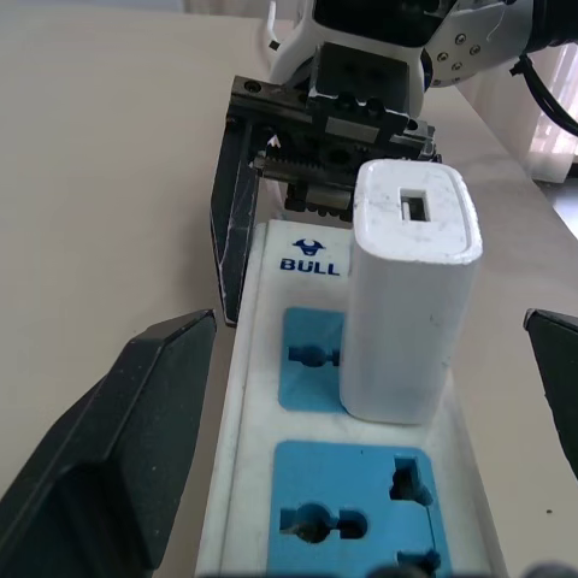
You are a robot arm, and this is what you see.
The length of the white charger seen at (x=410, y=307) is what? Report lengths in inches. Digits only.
2.3
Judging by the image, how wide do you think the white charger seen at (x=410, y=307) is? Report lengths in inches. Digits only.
0.9
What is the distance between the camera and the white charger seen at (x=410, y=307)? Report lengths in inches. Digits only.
3.5
